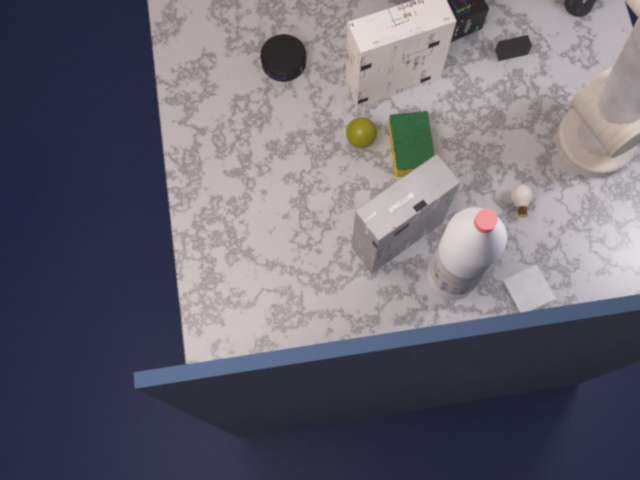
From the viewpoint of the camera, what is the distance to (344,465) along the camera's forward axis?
6.934 feet

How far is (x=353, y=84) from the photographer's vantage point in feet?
4.696

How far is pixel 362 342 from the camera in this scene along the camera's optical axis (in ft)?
3.265

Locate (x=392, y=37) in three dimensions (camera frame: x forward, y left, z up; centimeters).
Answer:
(129.2, -11.7, 32.8)

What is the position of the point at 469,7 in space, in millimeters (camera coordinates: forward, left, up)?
(1453, -272, 424)

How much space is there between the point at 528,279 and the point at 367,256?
0.941 ft

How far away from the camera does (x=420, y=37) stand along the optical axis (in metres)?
1.310

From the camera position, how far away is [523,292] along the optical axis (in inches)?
53.81

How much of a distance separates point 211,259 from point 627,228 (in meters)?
0.733

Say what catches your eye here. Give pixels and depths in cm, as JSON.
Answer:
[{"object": "box", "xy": [397, 49], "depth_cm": 132.0}, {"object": "can", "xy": [283, 57], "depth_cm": 146.8}]

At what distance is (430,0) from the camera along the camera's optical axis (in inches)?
51.63

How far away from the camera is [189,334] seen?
4.453ft

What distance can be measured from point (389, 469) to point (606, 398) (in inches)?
24.37

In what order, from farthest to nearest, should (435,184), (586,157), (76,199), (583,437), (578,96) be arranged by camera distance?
(76,199)
(583,437)
(586,157)
(578,96)
(435,184)

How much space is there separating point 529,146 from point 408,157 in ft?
0.759

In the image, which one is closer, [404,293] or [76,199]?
[404,293]

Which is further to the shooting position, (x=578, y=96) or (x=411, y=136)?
(x=411, y=136)

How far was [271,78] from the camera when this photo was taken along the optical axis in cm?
148.9
